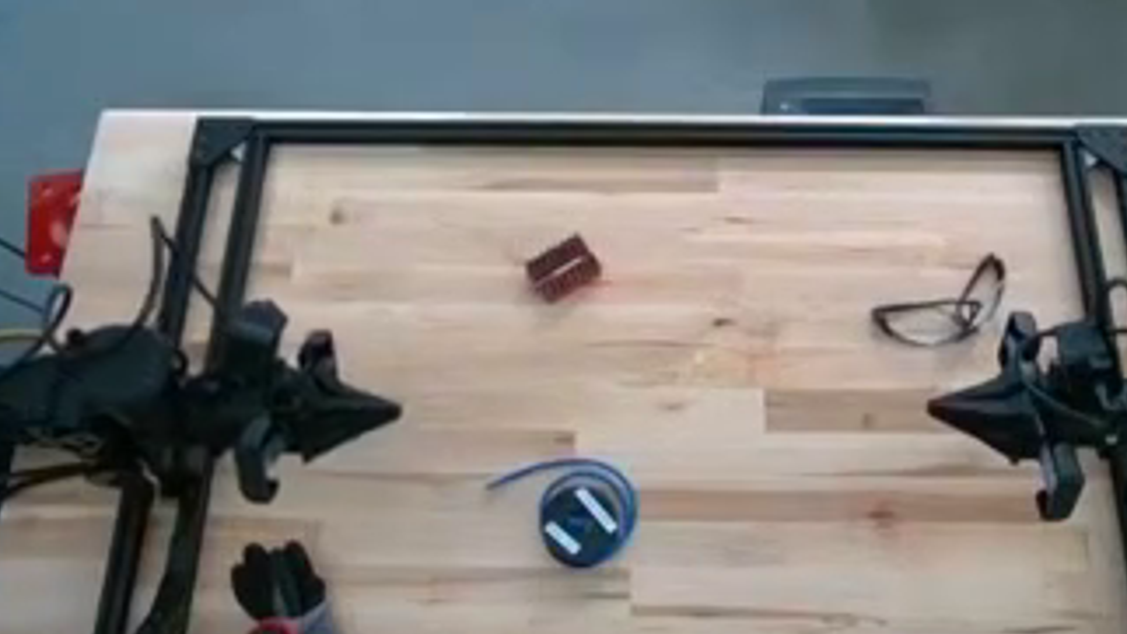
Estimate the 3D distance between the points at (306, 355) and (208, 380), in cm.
8.7
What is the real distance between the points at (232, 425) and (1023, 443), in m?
0.607
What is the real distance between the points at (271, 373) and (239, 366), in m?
0.042
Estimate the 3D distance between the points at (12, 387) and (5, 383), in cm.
0.9
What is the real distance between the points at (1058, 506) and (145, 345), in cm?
67.0
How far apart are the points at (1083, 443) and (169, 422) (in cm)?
70.5
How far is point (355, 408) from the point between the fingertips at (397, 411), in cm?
3.3
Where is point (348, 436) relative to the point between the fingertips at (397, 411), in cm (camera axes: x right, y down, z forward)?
-3.7, 1.8, -0.7
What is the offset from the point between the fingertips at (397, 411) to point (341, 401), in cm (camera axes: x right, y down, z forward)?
-4.1, -0.9, -0.9
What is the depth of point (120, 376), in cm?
78.1
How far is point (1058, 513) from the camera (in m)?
0.825
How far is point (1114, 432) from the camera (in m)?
0.859
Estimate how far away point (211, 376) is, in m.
0.867
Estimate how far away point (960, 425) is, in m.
0.886
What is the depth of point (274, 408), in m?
0.838
